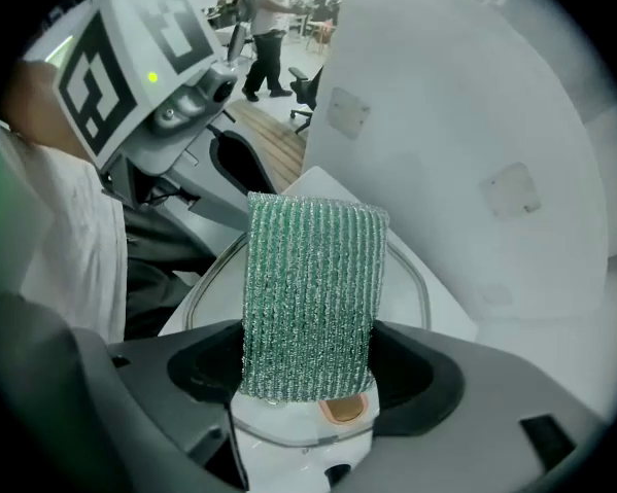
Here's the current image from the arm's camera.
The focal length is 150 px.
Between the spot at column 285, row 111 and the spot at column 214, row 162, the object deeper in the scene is the spot at column 285, row 111.
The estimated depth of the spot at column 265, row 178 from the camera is 14.0 centimetres.
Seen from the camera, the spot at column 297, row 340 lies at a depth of 6.8 centimetres.
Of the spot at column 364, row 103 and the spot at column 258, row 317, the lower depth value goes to the spot at column 258, row 317.
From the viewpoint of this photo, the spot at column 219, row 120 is 8.8 centimetres away.
